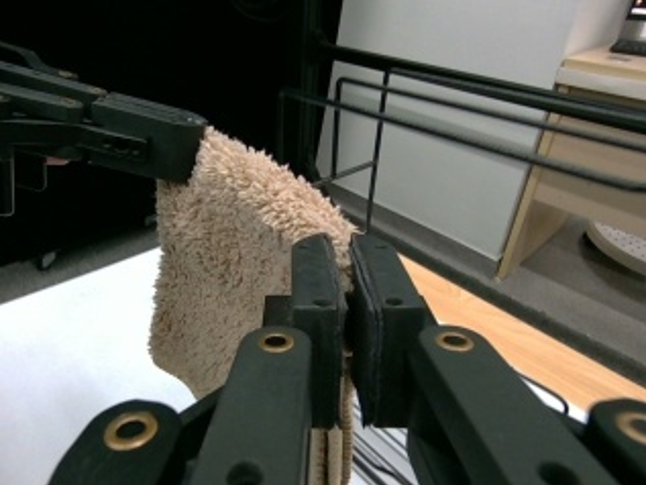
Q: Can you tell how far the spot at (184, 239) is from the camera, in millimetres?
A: ~175 millimetres
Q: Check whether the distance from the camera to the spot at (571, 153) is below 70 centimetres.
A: No
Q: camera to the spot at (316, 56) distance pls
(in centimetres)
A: ~142.7 centimetres
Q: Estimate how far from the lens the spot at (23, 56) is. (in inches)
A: ~7.0 inches
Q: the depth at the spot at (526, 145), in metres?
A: ~1.357 metres
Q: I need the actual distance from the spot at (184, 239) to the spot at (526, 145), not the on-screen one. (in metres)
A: ~1.387 metres
